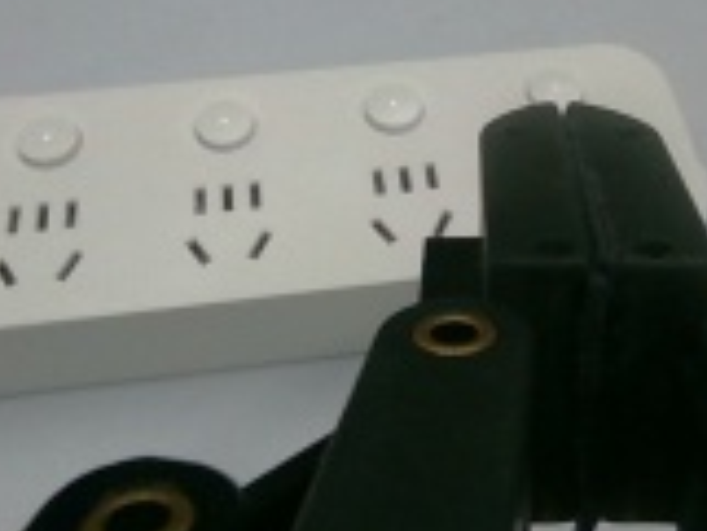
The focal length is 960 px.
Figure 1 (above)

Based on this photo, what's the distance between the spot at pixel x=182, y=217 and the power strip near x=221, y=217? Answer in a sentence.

In the real scene, the spot at pixel x=182, y=217 and the power strip near x=221, y=217 are separated by 0.4 inches, point to point.

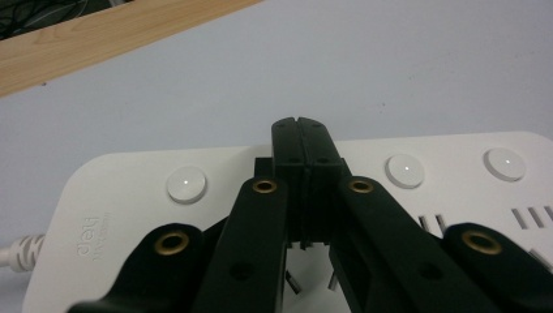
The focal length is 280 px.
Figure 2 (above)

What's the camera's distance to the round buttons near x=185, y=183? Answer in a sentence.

The camera is separated from the round buttons near x=185, y=183 by 4.1 inches.

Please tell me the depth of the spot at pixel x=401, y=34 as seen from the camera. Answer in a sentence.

The z-distance from the camera to the spot at pixel x=401, y=34 is 8.6 inches.

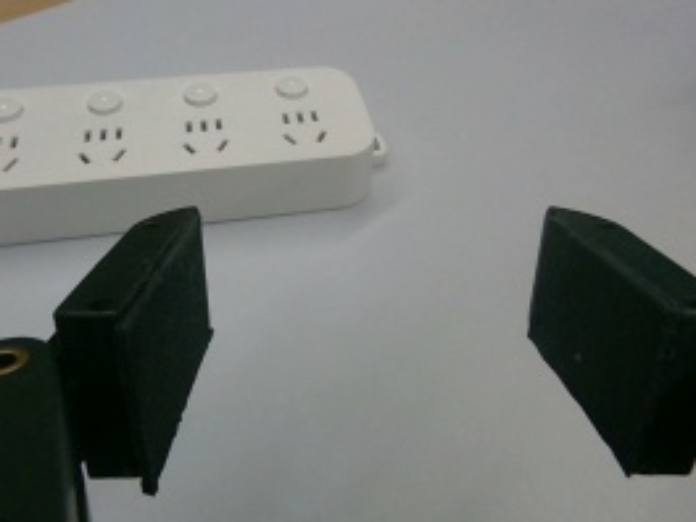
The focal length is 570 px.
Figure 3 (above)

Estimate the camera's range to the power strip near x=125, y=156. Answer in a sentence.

Relative to the camera, the power strip near x=125, y=156 sits at a depth of 9.2 inches.

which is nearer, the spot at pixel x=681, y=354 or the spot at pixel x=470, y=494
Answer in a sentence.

Comparing how far the spot at pixel x=681, y=354 and the spot at pixel x=470, y=494 are from the camera, the nearer is the spot at pixel x=681, y=354.

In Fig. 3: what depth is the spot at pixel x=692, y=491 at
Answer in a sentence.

The distance between the lens and the spot at pixel x=692, y=491 is 7.6 inches.

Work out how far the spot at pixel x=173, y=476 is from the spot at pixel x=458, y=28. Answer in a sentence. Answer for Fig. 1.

The spot at pixel x=458, y=28 lies at a distance from the spot at pixel x=173, y=476 of about 10.2 inches.

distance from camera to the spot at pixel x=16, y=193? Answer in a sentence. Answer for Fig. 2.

The distance from the camera to the spot at pixel x=16, y=193 is 5.5 inches.

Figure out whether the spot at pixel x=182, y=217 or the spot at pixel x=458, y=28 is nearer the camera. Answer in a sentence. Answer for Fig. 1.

In the depth comparison of the spot at pixel x=458, y=28 and the spot at pixel x=182, y=217, the closer one is the spot at pixel x=182, y=217.

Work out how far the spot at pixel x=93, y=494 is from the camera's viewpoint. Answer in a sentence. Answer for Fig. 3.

Along the camera's viewing axis, the spot at pixel x=93, y=494 is 7.1 inches out.

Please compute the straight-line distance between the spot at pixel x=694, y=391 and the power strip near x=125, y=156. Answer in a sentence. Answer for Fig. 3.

The distance separating the spot at pixel x=694, y=391 and the power strip near x=125, y=156 is roughly 8.6 inches.

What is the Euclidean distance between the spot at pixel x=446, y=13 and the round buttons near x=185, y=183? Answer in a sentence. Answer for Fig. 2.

From the spot at pixel x=446, y=13 to the round buttons near x=185, y=183 it is 10.0 inches.

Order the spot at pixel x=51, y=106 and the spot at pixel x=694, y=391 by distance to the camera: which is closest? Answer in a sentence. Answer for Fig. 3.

Of the spot at pixel x=51, y=106 and the spot at pixel x=694, y=391, nearest the camera position is the spot at pixel x=694, y=391.

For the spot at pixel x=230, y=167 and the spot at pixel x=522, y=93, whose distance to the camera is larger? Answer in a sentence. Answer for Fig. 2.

Of the spot at pixel x=230, y=167 and the spot at pixel x=522, y=93, the camera is farther from the spot at pixel x=522, y=93.

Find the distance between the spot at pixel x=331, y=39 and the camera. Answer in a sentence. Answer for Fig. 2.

The camera's distance to the spot at pixel x=331, y=39 comes out to 8.4 inches.

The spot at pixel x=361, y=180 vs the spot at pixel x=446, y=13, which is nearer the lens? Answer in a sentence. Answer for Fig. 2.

Between the spot at pixel x=361, y=180 and the spot at pixel x=446, y=13, the one more in the foreground is the spot at pixel x=361, y=180.

